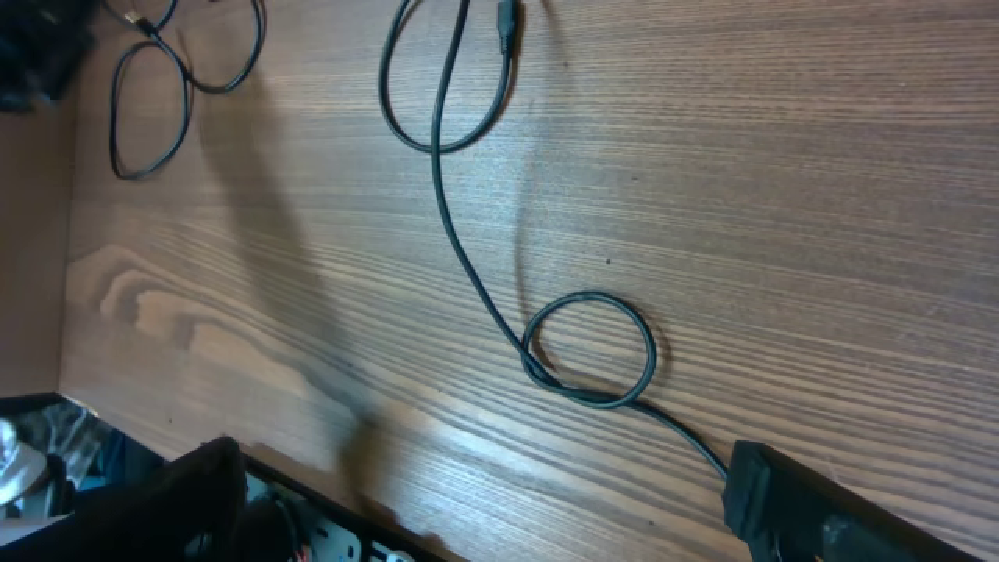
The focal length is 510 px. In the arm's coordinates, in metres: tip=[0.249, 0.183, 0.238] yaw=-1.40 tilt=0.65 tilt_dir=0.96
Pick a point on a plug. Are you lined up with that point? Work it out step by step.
Plug: at (508, 22)
Where the gripper would land if lowered vertically: (685, 341)
Offset right in the image ≈ -0.119 m
Offset up in the image ≈ 0.222 m
Image right, in the arm's axes = (cos(yaw), sin(yaw)) = (cos(-1.40), sin(-1.40)) = (0.170, -0.985)
Image up, in the arm's axes = (-sin(yaw), cos(yaw)) = (0.985, 0.170)
Move = offset right × image right + offset up × image up = -0.119 × (0.170, -0.985) + 0.222 × (0.985, 0.170) = (0.198, 0.155) m
Target = tip + move = (0.249, 0.183) + (0.198, 0.155) = (0.447, 0.338) m
Length of the move = √(0.198² + 0.155²) = 0.251 m
Lined up (within 0.02 m)? 0.251 ≥ 0.02, so no
